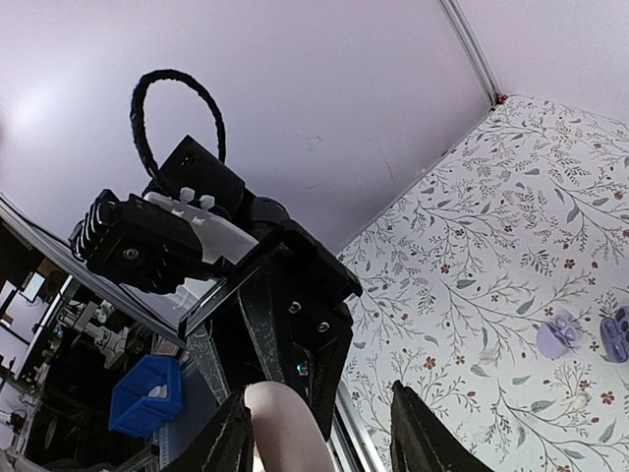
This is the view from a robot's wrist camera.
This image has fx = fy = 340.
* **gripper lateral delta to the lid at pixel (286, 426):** left by 0.011 metres
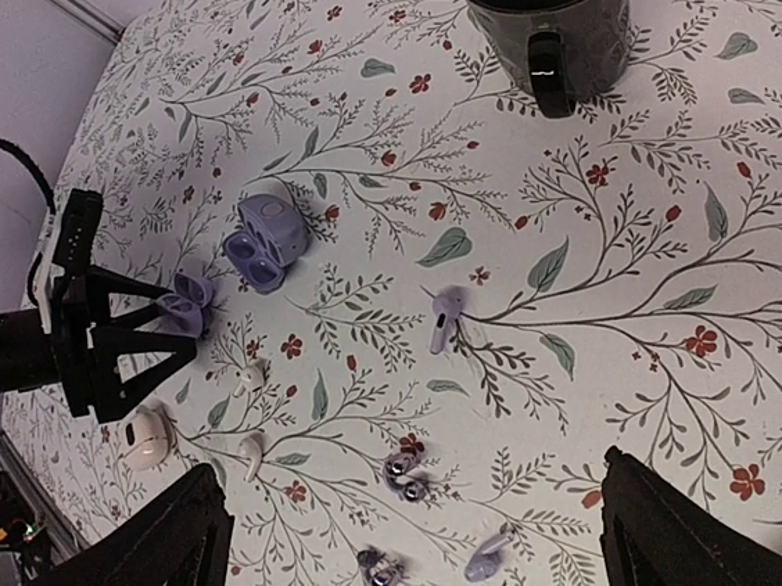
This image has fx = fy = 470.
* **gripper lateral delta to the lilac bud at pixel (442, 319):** right by 0.018 metres
